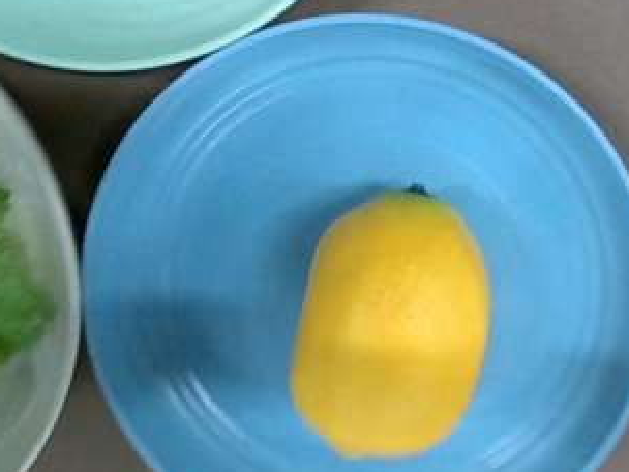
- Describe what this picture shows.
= A yellow lemon sits on a blue plate, with part of a mint-green dish at the top left and a pale dish holding something leafy and green at the left edge.
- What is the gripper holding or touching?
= No gripper can be seen in the photo, and nothing appears to be held.
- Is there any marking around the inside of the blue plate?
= Yes, it has thin circular ridges running around it just inside the rim.
- Tell me how far into the scene the lemon at (392, 321) sits, measured from the camera. Answer in centimetres. Leave out the unit.
= 23.8
